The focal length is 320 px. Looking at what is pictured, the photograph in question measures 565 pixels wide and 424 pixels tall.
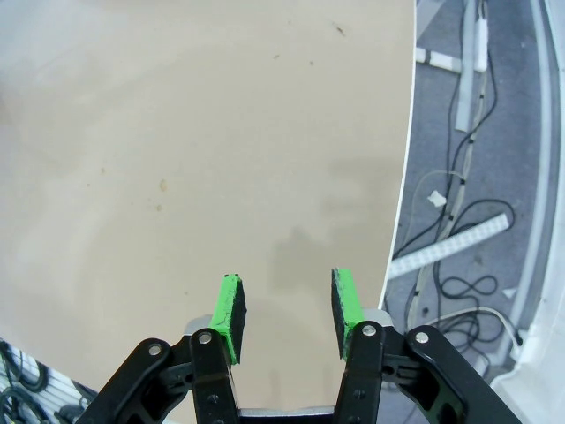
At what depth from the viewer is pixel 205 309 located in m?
0.309

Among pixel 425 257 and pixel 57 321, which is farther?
pixel 425 257

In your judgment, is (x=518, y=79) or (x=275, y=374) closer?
(x=275, y=374)

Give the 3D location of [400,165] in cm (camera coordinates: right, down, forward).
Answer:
(10.6, -4.8, 27.4)

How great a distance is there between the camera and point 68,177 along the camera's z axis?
1.020 feet

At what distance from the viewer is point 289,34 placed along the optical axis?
271 mm

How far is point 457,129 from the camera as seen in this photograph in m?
1.072

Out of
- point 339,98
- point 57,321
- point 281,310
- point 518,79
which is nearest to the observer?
point 339,98

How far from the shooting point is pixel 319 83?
0.273m

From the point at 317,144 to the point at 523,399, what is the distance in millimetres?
1339

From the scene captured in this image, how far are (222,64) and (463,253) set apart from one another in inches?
45.94

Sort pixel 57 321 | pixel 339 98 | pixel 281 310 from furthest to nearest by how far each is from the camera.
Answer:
pixel 57 321
pixel 281 310
pixel 339 98

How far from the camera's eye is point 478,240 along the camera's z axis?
110.2 cm

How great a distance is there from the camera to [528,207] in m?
1.060

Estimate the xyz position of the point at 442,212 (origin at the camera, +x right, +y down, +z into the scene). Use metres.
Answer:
(0.603, -0.023, 1.110)

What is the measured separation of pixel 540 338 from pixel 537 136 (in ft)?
2.752

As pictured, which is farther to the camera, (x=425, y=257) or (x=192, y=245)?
(x=425, y=257)

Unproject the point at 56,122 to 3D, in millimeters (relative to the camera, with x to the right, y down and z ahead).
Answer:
(-272, -116, 306)

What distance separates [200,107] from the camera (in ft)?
0.941

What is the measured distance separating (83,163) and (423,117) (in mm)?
1126

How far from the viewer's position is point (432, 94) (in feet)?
3.521

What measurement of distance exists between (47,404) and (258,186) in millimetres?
590

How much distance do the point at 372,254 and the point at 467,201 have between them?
1.027 meters
